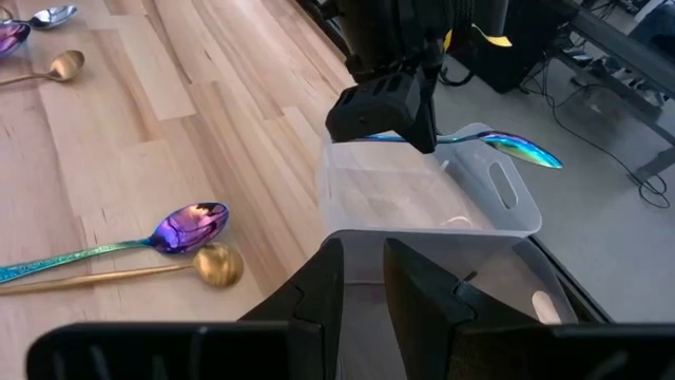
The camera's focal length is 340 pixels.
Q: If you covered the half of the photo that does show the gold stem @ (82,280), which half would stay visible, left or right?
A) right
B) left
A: A)
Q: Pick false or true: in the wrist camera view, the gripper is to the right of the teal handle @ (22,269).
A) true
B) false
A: A)
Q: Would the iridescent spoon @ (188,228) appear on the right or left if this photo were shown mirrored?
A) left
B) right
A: B)
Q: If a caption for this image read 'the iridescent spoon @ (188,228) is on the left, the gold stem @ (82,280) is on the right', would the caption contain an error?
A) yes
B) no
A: A)
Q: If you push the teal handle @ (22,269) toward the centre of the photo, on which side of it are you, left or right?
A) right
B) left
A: B)
